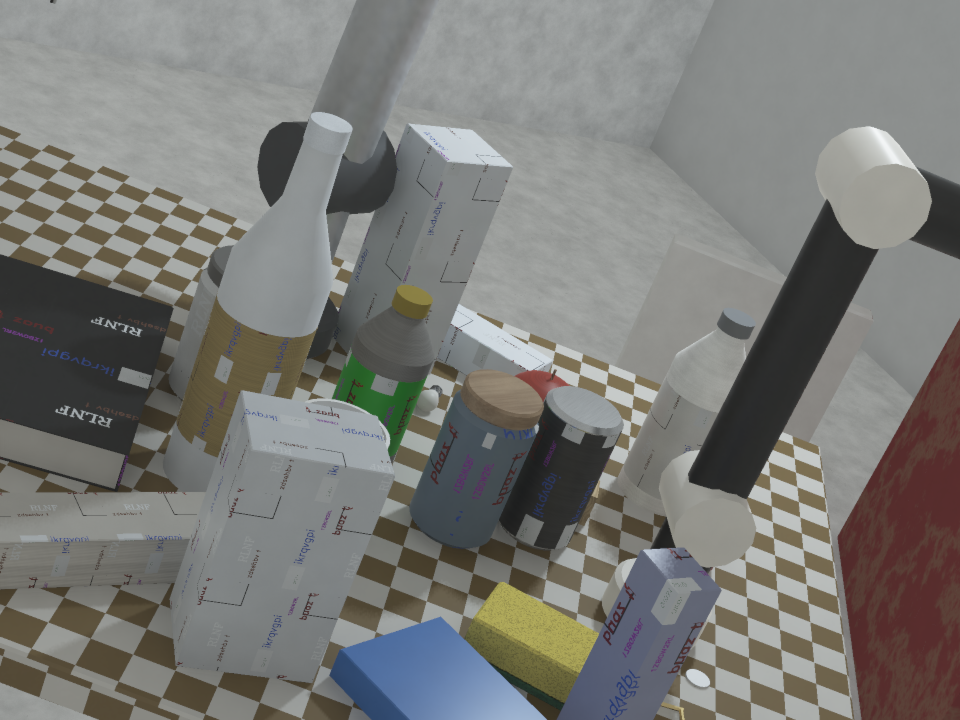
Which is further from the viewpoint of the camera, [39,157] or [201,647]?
[39,157]

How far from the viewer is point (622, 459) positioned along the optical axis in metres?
1.521

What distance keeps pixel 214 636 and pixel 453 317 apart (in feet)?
1.853

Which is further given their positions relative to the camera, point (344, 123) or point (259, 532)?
point (344, 123)

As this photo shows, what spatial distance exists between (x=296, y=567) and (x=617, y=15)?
12.011 ft

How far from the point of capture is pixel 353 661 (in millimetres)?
1094

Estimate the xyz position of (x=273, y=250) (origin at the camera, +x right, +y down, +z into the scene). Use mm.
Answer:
(-143, -76, 1149)

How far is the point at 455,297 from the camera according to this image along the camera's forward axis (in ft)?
4.880

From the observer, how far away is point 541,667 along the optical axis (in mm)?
1160

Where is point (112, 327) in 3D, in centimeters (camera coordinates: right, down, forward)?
(-29.5, -2.6, 133.2)

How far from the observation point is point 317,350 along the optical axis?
146.9 cm

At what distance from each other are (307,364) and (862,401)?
2532 millimetres

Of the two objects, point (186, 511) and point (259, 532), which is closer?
point (259, 532)

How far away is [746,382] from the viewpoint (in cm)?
119.1

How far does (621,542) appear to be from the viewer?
139.4cm

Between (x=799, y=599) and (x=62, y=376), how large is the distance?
64.2cm

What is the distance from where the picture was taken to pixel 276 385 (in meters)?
1.194
